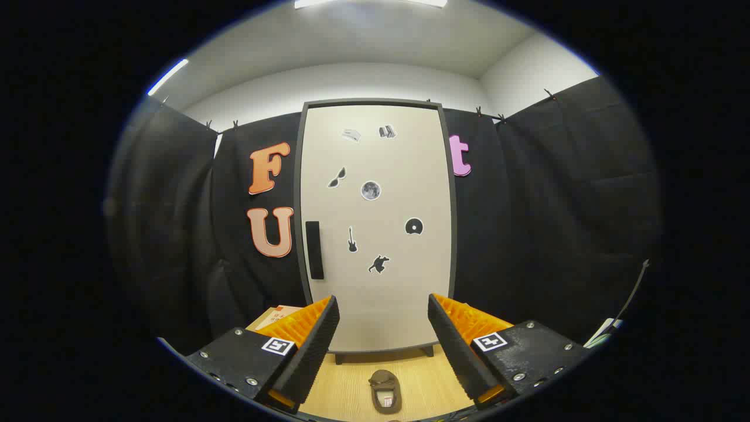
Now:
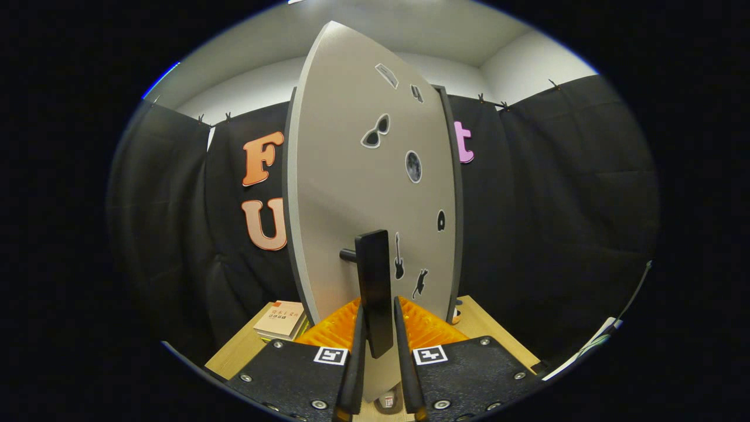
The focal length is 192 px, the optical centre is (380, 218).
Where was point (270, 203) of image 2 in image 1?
[276, 211]
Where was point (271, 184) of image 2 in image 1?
[277, 194]
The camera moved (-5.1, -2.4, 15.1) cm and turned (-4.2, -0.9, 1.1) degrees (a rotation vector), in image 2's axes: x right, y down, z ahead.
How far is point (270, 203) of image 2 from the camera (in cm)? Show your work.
Match in image 1: (276, 211)
Lens distortion: too large to triangulate
Depth by eye ≈ 51.7 cm
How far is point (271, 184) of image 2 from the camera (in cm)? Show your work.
Match in image 1: (277, 194)
Lens distortion: too large to triangulate
Depth by eye ≈ 51.9 cm
